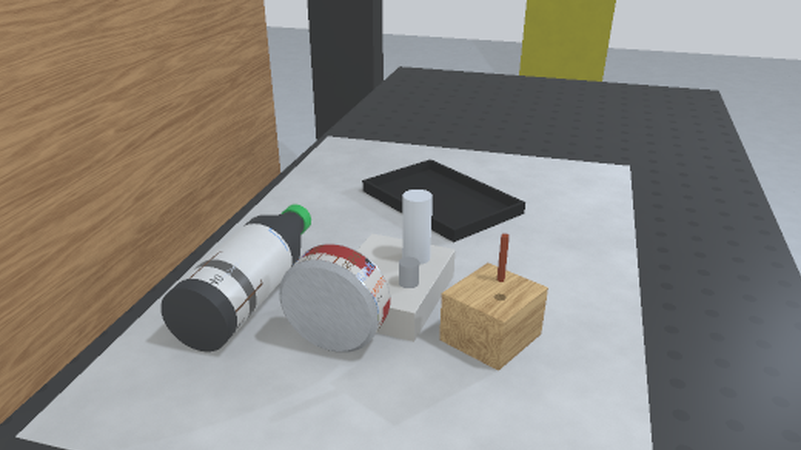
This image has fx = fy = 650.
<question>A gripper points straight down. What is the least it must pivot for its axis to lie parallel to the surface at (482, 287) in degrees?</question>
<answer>90</answer>
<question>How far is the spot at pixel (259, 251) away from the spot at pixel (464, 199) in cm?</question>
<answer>29.6</answer>
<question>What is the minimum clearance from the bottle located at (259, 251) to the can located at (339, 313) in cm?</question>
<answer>2.9</answer>
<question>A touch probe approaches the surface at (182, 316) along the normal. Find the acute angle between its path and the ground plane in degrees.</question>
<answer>0</answer>
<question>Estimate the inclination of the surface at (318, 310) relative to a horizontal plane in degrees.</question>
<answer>90</answer>
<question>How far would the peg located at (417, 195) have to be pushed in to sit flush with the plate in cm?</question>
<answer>6.3</answer>
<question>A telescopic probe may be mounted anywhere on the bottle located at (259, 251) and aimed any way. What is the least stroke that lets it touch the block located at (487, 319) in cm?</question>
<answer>15.1</answer>
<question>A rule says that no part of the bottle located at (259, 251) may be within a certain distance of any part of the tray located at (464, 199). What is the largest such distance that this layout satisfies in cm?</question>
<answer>12.0</answer>
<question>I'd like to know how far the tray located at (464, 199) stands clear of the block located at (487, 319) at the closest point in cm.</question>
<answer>12.1</answer>
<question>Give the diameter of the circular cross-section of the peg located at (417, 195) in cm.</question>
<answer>2.6</answer>
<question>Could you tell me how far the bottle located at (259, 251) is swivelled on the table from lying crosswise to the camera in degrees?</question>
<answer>72</answer>
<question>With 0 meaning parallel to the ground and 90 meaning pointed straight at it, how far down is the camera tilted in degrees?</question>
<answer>27</answer>
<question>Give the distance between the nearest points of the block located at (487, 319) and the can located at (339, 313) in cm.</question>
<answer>4.1</answer>
